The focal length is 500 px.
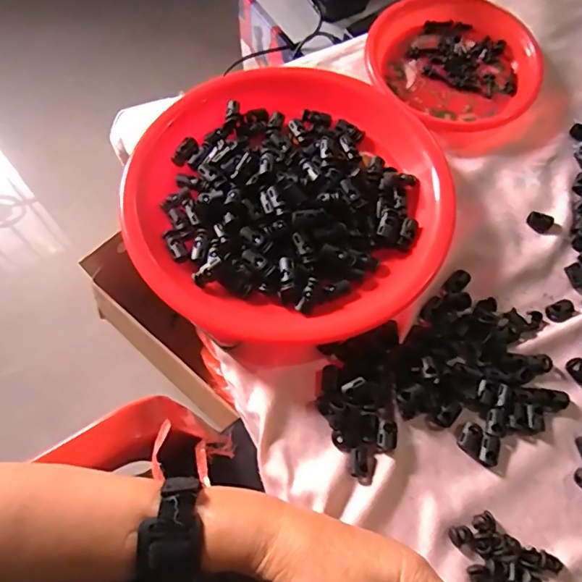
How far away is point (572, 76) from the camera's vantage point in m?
0.486

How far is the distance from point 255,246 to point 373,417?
15.3cm

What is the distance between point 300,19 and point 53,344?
674 millimetres

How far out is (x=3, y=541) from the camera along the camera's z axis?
273 millimetres

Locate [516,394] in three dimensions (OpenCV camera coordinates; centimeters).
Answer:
(16.6, 7.6, 36.6)

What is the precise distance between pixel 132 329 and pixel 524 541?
591mm

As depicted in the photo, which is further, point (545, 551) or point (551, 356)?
point (551, 356)

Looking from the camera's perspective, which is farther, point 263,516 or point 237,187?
point 237,187

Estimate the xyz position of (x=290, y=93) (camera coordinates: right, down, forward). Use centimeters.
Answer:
(0.0, -17.7, 44.6)

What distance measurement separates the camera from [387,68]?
48.5 centimetres

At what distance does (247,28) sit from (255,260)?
1.788 feet

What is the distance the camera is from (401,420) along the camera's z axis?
0.361 metres

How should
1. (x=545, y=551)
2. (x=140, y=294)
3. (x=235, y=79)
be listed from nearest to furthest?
(x=545, y=551) < (x=235, y=79) < (x=140, y=294)

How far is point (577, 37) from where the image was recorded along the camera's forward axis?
503mm

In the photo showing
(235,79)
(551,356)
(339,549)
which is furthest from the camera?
(235,79)

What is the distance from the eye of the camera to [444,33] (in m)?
0.494

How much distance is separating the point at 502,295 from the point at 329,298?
0.474ft

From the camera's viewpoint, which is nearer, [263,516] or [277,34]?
[263,516]

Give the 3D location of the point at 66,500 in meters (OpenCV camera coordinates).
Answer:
(-0.128, 0.120, 0.285)

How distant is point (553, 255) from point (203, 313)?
0.289 meters

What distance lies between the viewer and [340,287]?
0.378m

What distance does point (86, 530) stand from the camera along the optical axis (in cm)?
28.1

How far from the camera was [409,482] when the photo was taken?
0.351 m
